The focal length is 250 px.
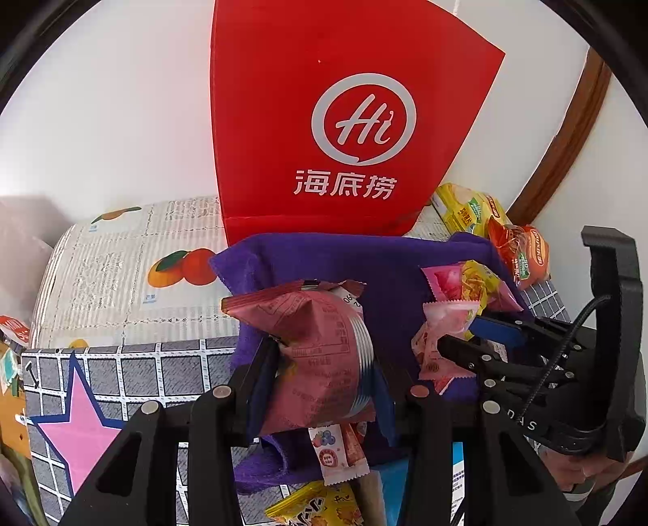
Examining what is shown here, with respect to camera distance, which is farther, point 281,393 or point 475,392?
point 475,392

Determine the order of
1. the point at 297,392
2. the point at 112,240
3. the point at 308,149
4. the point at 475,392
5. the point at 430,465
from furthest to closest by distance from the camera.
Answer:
1. the point at 112,240
2. the point at 475,392
3. the point at 308,149
4. the point at 297,392
5. the point at 430,465

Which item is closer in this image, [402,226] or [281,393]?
[281,393]

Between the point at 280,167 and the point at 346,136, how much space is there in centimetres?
5.8

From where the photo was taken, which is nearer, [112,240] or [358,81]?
[358,81]

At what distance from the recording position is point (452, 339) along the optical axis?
0.533ft

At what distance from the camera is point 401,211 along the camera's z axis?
0.834 feet

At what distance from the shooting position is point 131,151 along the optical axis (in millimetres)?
206

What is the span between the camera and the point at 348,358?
0.296ft

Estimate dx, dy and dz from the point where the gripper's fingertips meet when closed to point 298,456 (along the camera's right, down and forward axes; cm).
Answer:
(-1.4, 8.0, 0.3)

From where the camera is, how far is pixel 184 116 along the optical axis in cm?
20.1

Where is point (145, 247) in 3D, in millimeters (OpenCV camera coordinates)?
(-204, -39, 237)

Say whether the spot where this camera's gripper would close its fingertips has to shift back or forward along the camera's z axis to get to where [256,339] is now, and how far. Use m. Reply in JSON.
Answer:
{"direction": "forward", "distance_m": 0.043}

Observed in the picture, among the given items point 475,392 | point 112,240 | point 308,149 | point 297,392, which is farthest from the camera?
point 112,240

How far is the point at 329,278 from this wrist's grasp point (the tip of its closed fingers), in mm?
121

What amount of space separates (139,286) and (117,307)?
34mm

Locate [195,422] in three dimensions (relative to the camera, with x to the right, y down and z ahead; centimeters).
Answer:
(-3.6, 4.1, 5.7)

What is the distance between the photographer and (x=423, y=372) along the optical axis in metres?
0.197

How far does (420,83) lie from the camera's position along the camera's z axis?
128mm

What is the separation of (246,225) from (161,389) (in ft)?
0.557

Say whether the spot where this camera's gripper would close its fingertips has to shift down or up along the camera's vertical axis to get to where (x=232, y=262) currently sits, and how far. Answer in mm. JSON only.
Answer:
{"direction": "up", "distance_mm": 51}

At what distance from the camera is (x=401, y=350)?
0.223m

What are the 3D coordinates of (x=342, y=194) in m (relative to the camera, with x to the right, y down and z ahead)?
(0.021, -0.080, 0.220)

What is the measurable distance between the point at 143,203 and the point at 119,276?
12.1 cm

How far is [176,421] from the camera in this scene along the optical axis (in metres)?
0.062

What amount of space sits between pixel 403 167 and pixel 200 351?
24.2 cm

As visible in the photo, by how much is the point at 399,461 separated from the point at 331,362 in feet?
0.338
